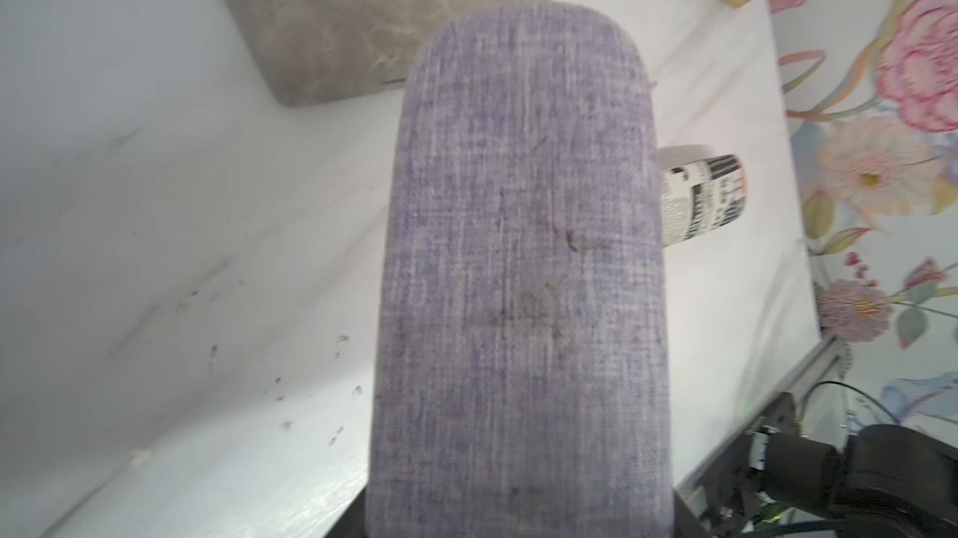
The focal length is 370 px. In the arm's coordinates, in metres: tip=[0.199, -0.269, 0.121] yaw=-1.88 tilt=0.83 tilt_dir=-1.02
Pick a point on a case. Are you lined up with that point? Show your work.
Case: at (519, 299)
Where the gripper would land if lowered straight down: (517, 484)
Offset right in the image ≈ -0.019 m
Offset up in the image ≈ 0.042 m
Image right, in the arm's axes = (cos(yaw), sin(yaw)) = (cos(-1.88), sin(-1.88)) = (-0.304, -0.953)
Image up, in the arm's axes = (-sin(yaw), cos(yaw)) = (0.953, -0.304)
Move = offset right * image right + offset up * image up = -0.019 * (-0.304, -0.953) + 0.042 * (0.953, -0.304) = (0.046, 0.005) m
Target = tip + move = (0.199, -0.269) + (0.046, 0.005) = (0.245, -0.264) m
Distance to move = sqrt(0.046^2 + 0.005^2) = 0.046 m
Lined up (within 0.02 m)? 0.046 >= 0.02, so no
